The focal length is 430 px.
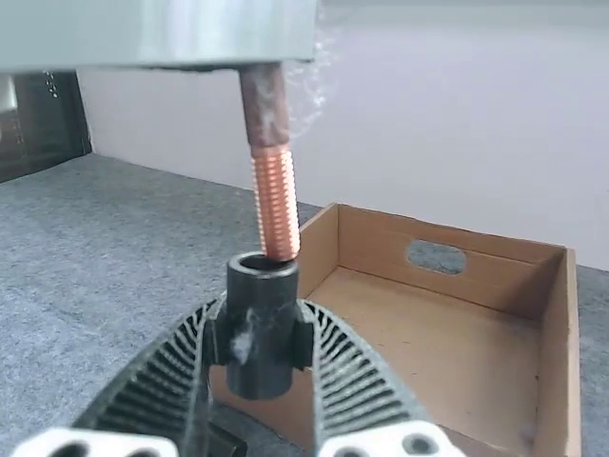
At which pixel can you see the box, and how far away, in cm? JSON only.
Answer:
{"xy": [457, 325], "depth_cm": 32.8}

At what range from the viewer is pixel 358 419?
3.20 inches

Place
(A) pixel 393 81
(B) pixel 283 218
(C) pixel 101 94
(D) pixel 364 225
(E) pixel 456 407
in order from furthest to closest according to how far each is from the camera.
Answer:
1. (C) pixel 101 94
2. (A) pixel 393 81
3. (D) pixel 364 225
4. (E) pixel 456 407
5. (B) pixel 283 218

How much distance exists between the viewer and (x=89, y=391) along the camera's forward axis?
0.280 meters

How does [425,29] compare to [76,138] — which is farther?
[76,138]

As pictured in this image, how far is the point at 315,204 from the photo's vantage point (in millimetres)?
527

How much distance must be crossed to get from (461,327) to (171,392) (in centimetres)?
28.4

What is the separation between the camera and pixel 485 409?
0.846 feet

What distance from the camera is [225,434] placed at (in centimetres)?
23.4

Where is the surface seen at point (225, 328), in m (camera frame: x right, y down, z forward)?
(-0.018, 0.028, 0.110)

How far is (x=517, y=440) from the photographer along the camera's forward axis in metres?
0.238

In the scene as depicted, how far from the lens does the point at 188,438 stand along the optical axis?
0.252 feet

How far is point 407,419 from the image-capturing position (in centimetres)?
8.1

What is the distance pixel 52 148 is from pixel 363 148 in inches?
19.50

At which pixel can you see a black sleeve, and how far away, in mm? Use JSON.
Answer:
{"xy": [258, 328], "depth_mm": 106}

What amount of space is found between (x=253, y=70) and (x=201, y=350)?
0.206 ft

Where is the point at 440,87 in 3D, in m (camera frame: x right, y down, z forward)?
(0.133, -0.125, 0.407)

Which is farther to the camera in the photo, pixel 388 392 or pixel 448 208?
pixel 448 208

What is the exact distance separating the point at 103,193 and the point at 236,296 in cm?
53.3
